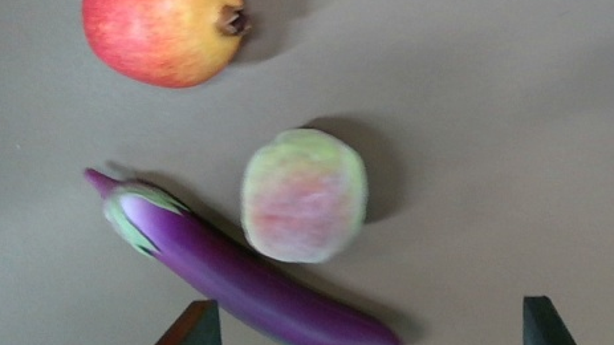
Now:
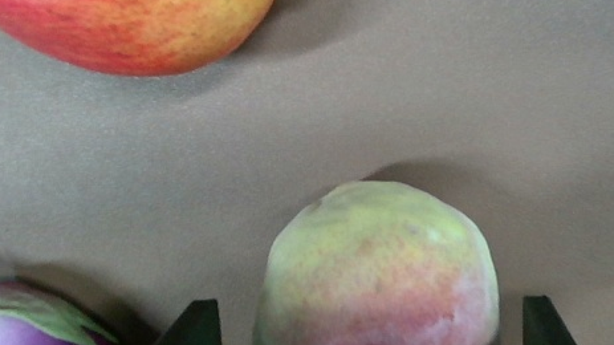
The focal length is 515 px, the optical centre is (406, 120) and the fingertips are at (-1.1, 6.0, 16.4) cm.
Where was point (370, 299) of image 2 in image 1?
[282, 185]
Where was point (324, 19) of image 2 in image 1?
[272, 43]
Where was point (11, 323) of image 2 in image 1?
[138, 199]
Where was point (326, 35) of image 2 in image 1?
[274, 51]
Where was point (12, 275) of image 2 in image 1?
[134, 177]
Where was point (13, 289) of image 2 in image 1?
[136, 184]
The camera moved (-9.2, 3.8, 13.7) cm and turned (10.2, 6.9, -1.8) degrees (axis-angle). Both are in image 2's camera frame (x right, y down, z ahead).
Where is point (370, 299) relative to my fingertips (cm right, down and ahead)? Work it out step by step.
In image 1: (282, 185)
Lens distortion: small
Without the rotation = (282, 185) rotated by (-10.2, -6.9, 1.8) degrees = (204, 281)
Disparity in x = 204 - 370 = -166 px
Pixels from centre = 204 - 406 = -202 px
Depth = (focal length * move right - pixels from centre * move ahead) / disparity = (515 * (-9.2) - (-202) * 13.7) / (-166) = (-4738 - (-2767.4)) / (-166) = -1970.6 / (-166) = 11.9 cm
Right of the camera = (x - centre x) * depth / focal length = (370 - 406) * 11.9 / 515 = -0.8 cm
Down from the camera = (y - centre y) * depth / focal length = (299 - 120) * 11.9 / 515 = 4.1 cm
From the fingertips = (right, down, depth) - fingertips = (-0.8, 4.1, 11.9) - (-1.1, 6.0, 16.4) = (0.3, -1.9, -4.5) cm
Between the fingers? no
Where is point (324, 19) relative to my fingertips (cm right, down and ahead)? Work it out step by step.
In image 1: (272, 43)
Lens distortion: small
Without the rotation = (272, 43) rotated by (-10.2, -6.9, 1.8) degrees = (206, 129)
Disparity in x = 206 - 324 = -118 px
Pixels from centre = 206 - 406 = -200 px
Depth = (focal length * move right - pixels from centre * move ahead) / disparity = (515 * (-9.2) - (-200) * 13.7) / (-118) = (-4738 - (-2740)) / (-118) = -1998 / (-118) = 16.9 cm
Right of the camera = (x - centre x) * depth / focal length = (324 - 406) * 16.9 / 515 = -2.7 cm
Down from the camera = (y - centre y) * depth / focal length = (19 - 120) * 16.9 / 515 = -3.3 cm
From the fingertips = (right, down, depth) - fingertips = (-2.7, -3.3, 16.9) - (-1.1, 6.0, 16.4) = (-1.6, -9.3, 0.5) cm
Between the fingers? no
